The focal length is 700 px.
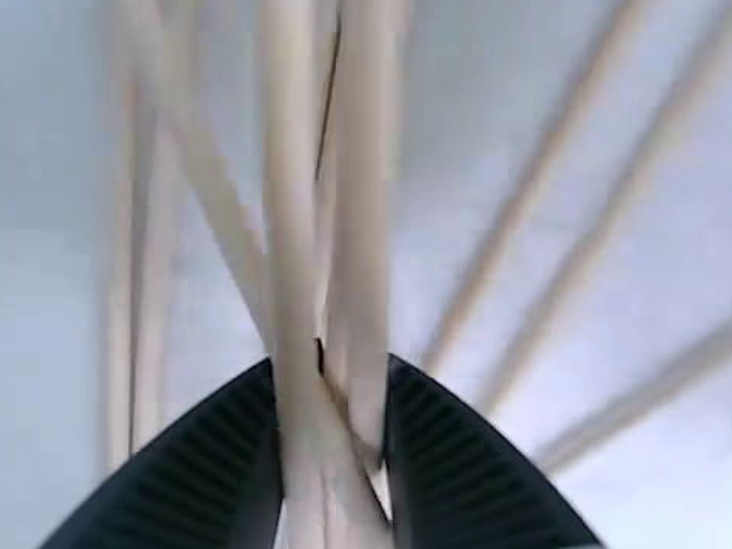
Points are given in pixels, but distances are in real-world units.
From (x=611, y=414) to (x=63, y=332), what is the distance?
0.429 ft

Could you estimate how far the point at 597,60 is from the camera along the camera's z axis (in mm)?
137

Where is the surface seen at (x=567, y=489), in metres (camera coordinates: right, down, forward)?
(0.052, 0.055, 0.182)

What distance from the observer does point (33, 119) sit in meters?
0.14

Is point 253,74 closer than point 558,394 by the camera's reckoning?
Yes

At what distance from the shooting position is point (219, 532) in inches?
3.43

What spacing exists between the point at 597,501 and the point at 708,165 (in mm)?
90

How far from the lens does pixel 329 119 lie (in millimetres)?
137

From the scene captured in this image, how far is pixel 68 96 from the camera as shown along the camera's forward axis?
0.451 feet

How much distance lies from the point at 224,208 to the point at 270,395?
47mm

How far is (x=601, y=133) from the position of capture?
14.2 cm

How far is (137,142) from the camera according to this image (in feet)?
0.47

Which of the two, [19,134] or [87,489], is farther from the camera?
[87,489]

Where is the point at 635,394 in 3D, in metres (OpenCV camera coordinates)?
(0.065, 0.029, 0.171)

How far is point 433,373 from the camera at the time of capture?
16.4 cm

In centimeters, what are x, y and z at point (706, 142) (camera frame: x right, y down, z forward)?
(7.0, -2.7, 14.5)

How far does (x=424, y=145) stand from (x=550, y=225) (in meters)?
0.03

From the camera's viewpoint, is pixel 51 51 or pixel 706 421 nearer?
pixel 51 51

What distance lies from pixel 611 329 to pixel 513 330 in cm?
2.3

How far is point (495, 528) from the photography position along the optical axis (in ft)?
0.29

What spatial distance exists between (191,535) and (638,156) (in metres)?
0.11
